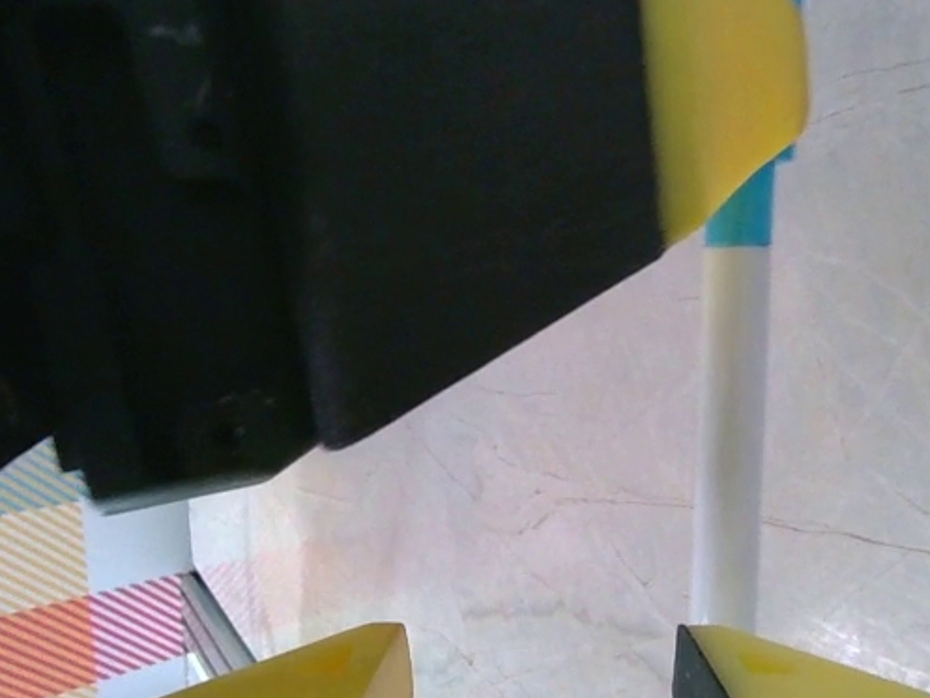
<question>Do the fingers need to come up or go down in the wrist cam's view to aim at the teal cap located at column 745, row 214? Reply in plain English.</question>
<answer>Move up in the image.</answer>
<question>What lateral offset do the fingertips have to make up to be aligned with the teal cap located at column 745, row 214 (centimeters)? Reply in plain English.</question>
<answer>2.6 centimetres to the right or so.</answer>
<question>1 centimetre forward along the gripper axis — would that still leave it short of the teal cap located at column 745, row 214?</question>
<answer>yes</answer>
